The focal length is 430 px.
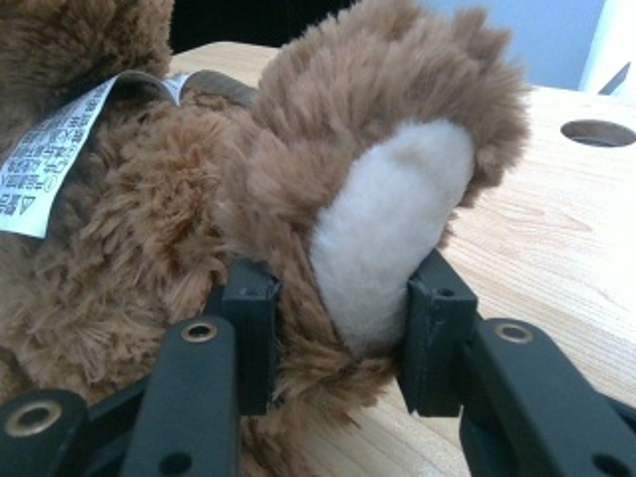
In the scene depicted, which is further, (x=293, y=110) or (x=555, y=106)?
(x=555, y=106)

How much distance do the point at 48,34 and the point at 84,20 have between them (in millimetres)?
12

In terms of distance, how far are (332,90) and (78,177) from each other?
85 millimetres

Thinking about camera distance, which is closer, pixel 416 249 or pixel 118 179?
pixel 416 249

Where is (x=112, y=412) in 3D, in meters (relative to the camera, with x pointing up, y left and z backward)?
(-0.026, 0.030, -0.062)

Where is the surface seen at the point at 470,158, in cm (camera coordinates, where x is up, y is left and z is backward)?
(1.5, -2.9, -8.5)

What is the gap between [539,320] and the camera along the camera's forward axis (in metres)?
0.199

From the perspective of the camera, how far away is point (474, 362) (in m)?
0.073

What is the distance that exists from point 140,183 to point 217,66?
0.505m

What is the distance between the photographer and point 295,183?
0.083 m

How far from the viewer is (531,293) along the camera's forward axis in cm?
21.4

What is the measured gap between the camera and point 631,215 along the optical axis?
256mm

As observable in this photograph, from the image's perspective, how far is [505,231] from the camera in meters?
0.252

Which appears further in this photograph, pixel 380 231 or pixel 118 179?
pixel 118 179

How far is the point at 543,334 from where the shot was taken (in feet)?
0.240

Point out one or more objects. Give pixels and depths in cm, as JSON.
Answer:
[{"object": "white care label", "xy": [48, 158], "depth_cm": 11.6}, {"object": "cream sole", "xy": [384, 229], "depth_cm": 8.2}]

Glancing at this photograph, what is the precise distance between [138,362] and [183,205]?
43 millimetres

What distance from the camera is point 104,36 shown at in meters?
0.142
